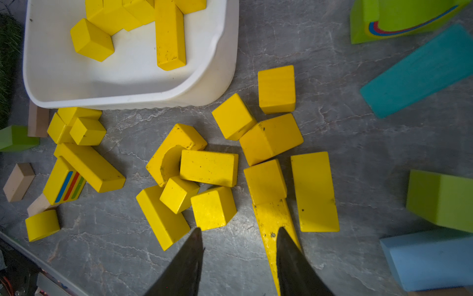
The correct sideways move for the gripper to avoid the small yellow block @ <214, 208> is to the right.
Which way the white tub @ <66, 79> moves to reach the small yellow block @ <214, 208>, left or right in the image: right.
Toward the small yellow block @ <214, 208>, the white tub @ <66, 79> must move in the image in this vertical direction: down.
